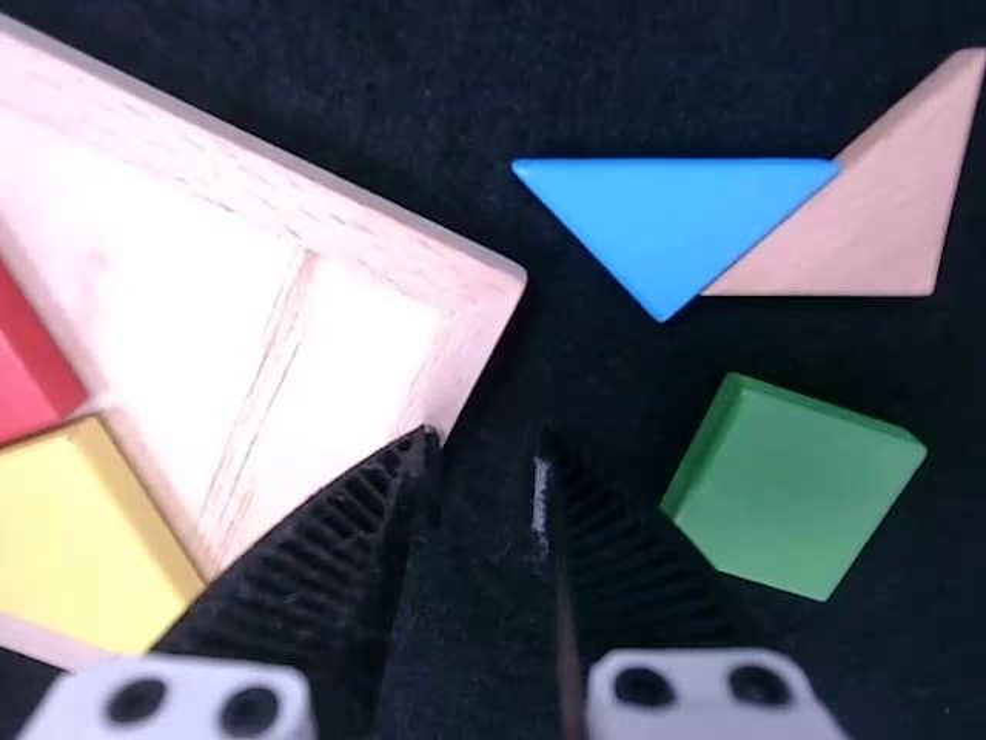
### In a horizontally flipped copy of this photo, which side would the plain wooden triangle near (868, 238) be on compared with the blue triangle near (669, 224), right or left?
left

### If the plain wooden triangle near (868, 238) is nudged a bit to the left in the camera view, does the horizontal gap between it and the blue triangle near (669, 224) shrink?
yes

